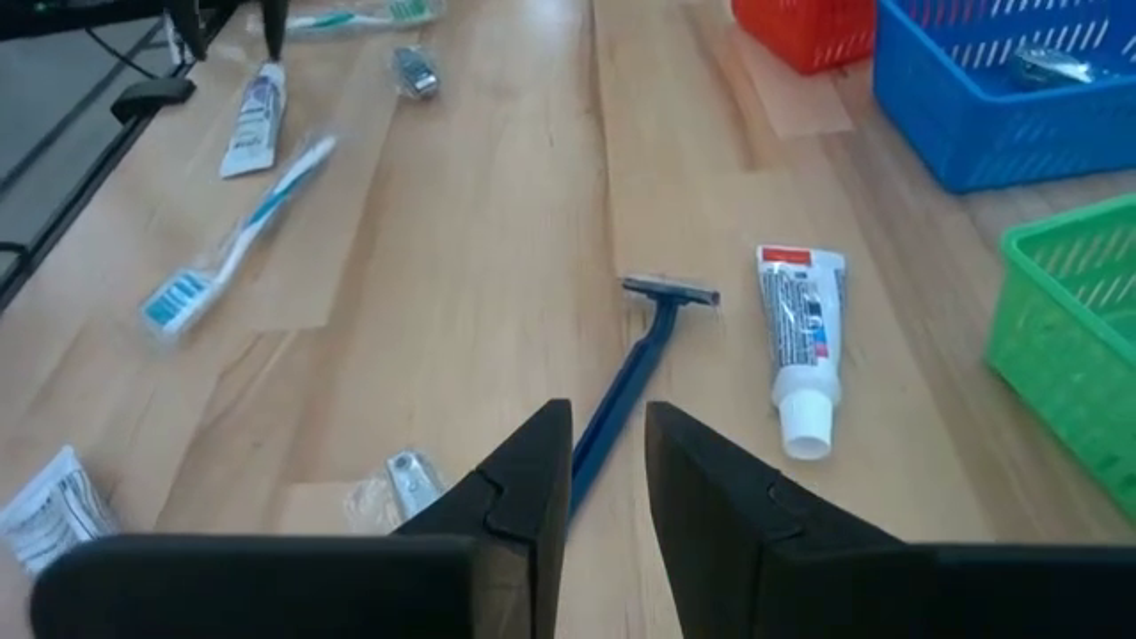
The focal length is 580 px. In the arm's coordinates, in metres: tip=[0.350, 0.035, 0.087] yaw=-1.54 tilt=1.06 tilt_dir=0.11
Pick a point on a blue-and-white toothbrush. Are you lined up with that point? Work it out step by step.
Blue-and-white toothbrush: pixel (187, 293)
Going straight down, the gripper lands at: (640, 579)
Offset right in the picture ≈ -0.208 m
Offset up in the picture ≈ 0.134 m
Picture right, in the arm's axes = (cos(yaw), sin(yaw)) = (cos(-1.54), sin(-1.54)) = (0.031, -1.000)
Picture up, in the arm's axes = (-sin(yaw), cos(yaw)) = (1.000, 0.031)
Move = offset right × picture right + offset up × picture up = -0.208 × (0.031, -1.000) + 0.134 × (1.000, 0.031) = (0.128, 0.212) m
Goal = tip + move = (0.350, 0.035) + (0.128, 0.212) = (0.478, 0.247) m
Length of the move = √(0.128² + 0.212²) = 0.248 m
Lined up (within 0.02 m)? 0.248 ≥ 0.02, so no
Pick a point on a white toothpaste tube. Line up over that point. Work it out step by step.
White toothpaste tube: pixel (799, 272)
Going straight down, the gripper lands at: (640, 579)
Offset right in the picture ≈ 0.077 m
Offset up in the picture ≈ 0.117 m
Picture right, in the arm's axes = (cos(yaw), sin(yaw)) = (cos(-1.54), sin(-1.54)) = (0.031, -1.000)
Picture up, in the arm's axes = (-sin(yaw), cos(yaw)) = (1.000, 0.031)
Move = offset right × picture right + offset up × picture up = 0.077 × (0.031, -1.000) + 0.117 × (1.000, 0.031) = (0.119, -0.073) m
Goal = tip + move = (0.350, 0.035) + (0.119, -0.073) = (0.469, -0.038) m
Length of the move = √(0.119² + (-0.073)²) = 0.140 m
Lined up before moving (within 0.02 m)? 0.140 ≥ 0.02, so no
